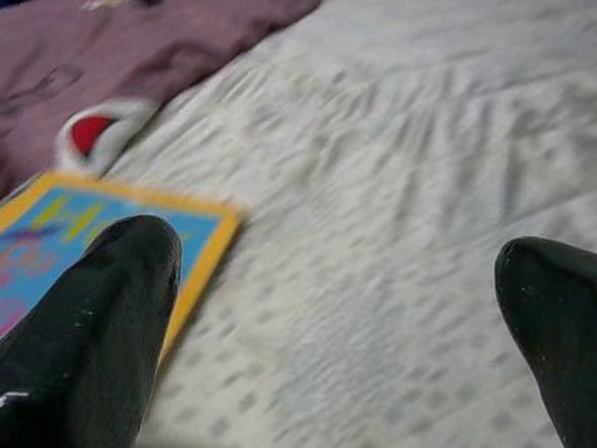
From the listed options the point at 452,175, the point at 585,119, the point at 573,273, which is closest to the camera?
the point at 573,273

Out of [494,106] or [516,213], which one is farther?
[494,106]

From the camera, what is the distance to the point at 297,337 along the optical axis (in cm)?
29.0

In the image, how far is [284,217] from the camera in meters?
0.384

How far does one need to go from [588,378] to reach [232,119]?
1.565 feet

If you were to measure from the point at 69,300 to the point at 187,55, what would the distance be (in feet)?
1.866

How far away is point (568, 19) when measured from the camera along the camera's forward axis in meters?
0.782

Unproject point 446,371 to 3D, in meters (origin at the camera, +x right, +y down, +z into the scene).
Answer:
(0.078, 0.078, 0.269)

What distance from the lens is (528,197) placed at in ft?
1.300

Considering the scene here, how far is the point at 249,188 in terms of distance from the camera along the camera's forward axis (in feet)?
1.367

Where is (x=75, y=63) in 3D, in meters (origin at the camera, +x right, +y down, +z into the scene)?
(-0.243, -0.175, 0.557)

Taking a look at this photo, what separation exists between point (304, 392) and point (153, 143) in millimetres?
305

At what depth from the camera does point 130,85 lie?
1.659ft

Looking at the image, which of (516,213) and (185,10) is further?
(185,10)

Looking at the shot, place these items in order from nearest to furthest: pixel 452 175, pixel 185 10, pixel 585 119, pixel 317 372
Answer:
pixel 317 372 → pixel 452 175 → pixel 585 119 → pixel 185 10

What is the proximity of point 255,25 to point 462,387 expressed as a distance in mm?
591

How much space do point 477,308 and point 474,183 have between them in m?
0.144

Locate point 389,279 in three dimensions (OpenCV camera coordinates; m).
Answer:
(0.058, 0.036, 0.326)

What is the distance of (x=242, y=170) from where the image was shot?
1.438 feet

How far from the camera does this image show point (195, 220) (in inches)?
14.56

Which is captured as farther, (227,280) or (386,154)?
(386,154)

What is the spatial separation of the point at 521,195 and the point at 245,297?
9.21 inches

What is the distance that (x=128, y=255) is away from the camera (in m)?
0.080
